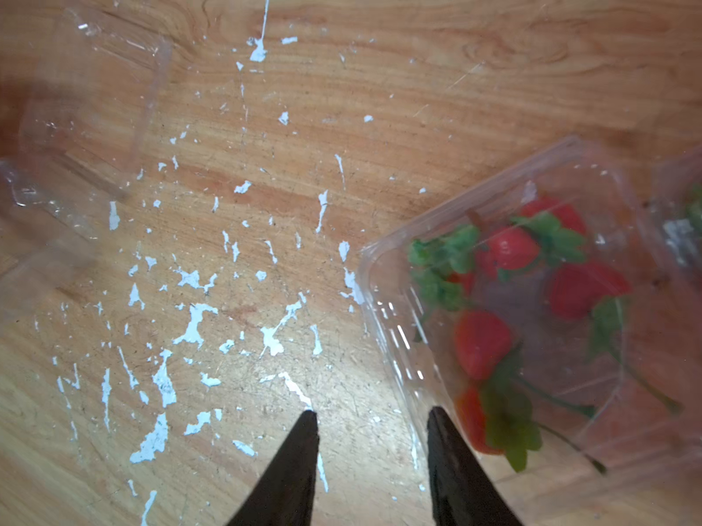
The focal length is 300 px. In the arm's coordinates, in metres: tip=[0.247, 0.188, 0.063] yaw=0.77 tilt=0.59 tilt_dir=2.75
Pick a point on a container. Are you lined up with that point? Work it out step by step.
Container: at (540, 279)
Going straight down, the gripper lands at: (403, 377)
Error right in the picture ≈ 0.062 m
Error up in the picture ≈ 0.045 m
Picture right, in the arm's axes = (cos(yaw), sin(yaw)) = (cos(0.77), sin(0.77)) = (0.718, 0.696)
Picture up, in the arm's axes = (-sin(yaw), cos(yaw)) = (-0.696, 0.718)
Move = error right · picture right + error up · picture up = 0.062 · (0.718, 0.696) + 0.045 · (-0.696, 0.718) = (0.013, 0.075) m
Goal = tip + move = (0.247, 0.188) + (0.013, 0.075) = (0.260, 0.263) m
Distance to move = √(0.013² + 0.075²) = 0.076 m
Lined up (within 0.02 m)? 0.076 ≥ 0.02, so no
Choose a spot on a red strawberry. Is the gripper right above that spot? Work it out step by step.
Red strawberry: at (581, 284)
Going straight down, the gripper lands at: (403, 377)
Error right in the picture ≈ 0.078 m
Error up in the picture ≈ 0.043 m
Picture right, in the arm's axes = (cos(yaw), sin(yaw)) = (cos(0.77), sin(0.77)) = (0.718, 0.696)
Picture up, in the arm's axes = (-sin(yaw), cos(yaw)) = (-0.696, 0.718)
Move = error right · picture right + error up · picture up = 0.078 · (0.718, 0.696) + 0.043 · (-0.696, 0.718) = (0.026, 0.085) m
Goal = tip + move = (0.247, 0.188) + (0.026, 0.085) = (0.273, 0.273) m
Distance to move = √(0.026² + 0.085²) = 0.089 m
Lined up (within 0.02 m)? 0.089 ≥ 0.02, so no
